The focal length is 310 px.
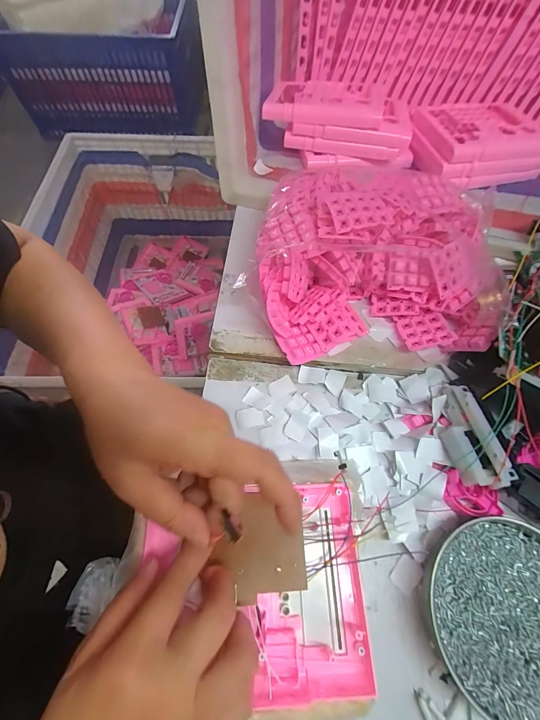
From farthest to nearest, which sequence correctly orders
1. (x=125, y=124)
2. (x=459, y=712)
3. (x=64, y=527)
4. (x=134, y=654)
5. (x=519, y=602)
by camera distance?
(x=125, y=124) > (x=64, y=527) > (x=519, y=602) > (x=459, y=712) > (x=134, y=654)

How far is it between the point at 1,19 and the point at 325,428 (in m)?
2.15

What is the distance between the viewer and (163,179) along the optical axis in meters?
1.05

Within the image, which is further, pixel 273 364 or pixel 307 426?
pixel 273 364

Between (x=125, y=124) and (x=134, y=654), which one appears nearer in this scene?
(x=134, y=654)

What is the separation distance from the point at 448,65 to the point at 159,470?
2.312ft

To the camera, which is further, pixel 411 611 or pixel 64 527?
pixel 64 527

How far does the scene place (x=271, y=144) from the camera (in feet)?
1.61

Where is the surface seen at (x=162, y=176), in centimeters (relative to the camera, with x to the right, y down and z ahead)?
(-35.9, -61.0, 104.2)

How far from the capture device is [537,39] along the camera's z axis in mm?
451

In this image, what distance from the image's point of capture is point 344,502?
0.27 meters

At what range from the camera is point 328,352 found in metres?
0.35

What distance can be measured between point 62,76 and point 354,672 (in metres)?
2.18

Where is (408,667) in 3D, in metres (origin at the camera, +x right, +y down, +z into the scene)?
(0.109, 0.241, 0.246)

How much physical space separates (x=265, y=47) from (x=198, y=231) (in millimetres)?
883

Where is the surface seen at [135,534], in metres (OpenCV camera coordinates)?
(-0.106, 0.137, 0.246)

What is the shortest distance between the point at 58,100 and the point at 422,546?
7.214 feet

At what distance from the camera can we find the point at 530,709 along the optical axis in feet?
0.73

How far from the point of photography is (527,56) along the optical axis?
0.46 metres

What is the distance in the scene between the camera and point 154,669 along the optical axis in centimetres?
16.4

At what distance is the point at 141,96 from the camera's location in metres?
1.46

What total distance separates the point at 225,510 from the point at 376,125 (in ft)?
1.64

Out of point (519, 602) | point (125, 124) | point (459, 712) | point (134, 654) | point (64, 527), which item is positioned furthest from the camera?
point (125, 124)
